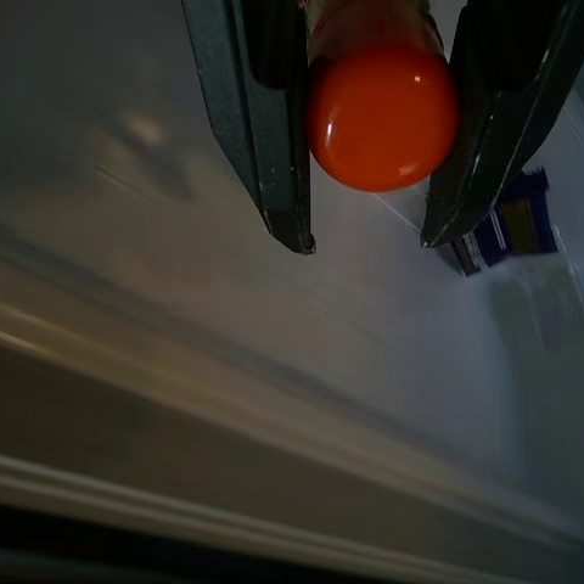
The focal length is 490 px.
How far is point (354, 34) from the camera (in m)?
0.079
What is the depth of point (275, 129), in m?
0.072
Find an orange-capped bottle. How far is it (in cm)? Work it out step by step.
Location: (382, 94)
Endpoints: (309, 96), (456, 94)
Size in pixels = √((456 − 309)² + (96 − 94)²) = 147 px
Physical size ≈ 2.3 cm
Distance from the camera = focal length × physical size ÷ size in pixels = 490 × 2.3 ÷ 147 = 7.7 cm
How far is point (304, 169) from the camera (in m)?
0.081
